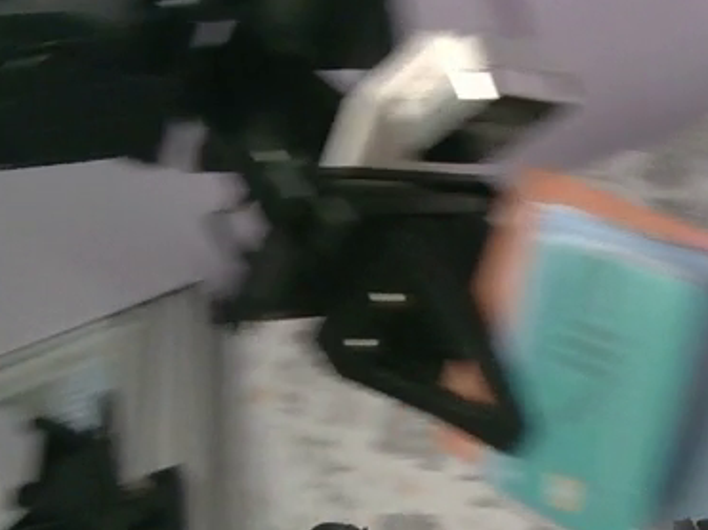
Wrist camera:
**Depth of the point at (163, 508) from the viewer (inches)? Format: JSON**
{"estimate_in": 23.6}

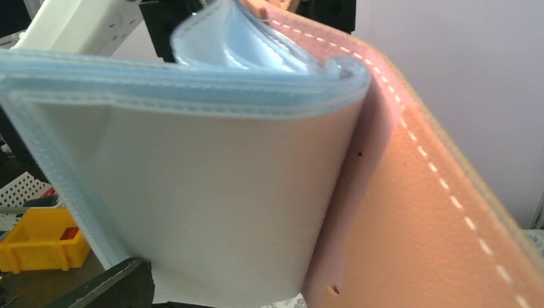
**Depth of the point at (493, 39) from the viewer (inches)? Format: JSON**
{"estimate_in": 21.9}

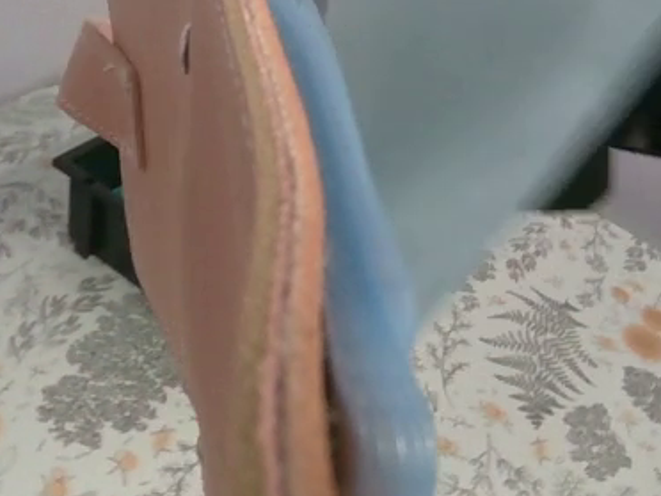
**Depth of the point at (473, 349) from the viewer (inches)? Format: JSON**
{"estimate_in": 25.1}

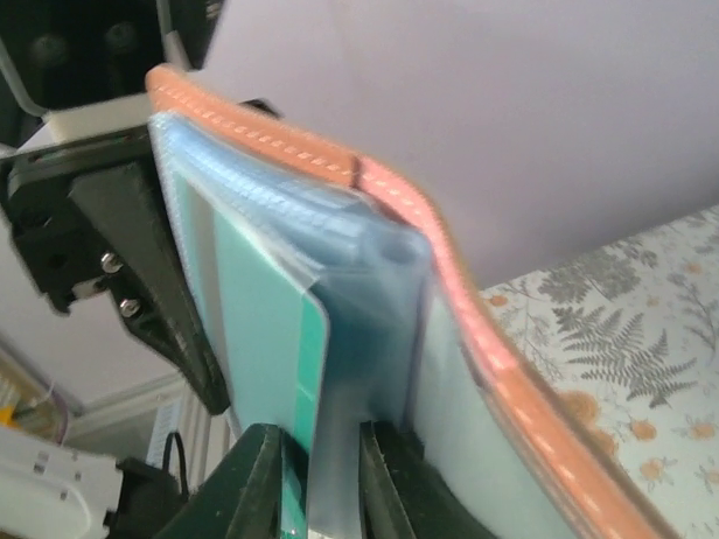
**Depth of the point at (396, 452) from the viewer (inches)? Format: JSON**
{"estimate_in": 3.0}

